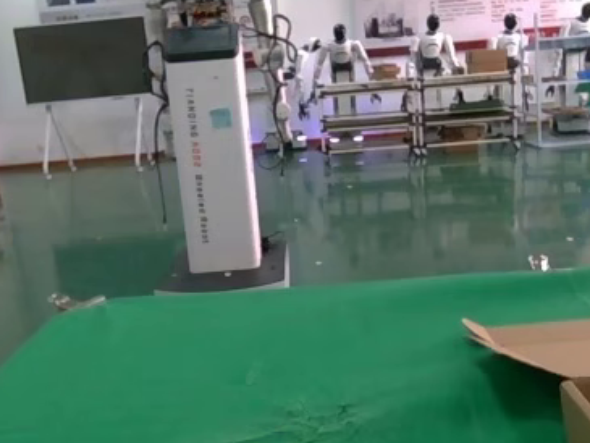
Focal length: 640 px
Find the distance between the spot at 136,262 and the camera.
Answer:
Roughly 12.9ft from the viewpoint.
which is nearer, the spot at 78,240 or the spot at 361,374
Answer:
The spot at 361,374.
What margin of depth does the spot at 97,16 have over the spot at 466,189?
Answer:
Something like 6.9ft.
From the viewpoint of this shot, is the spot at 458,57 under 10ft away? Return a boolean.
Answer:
False
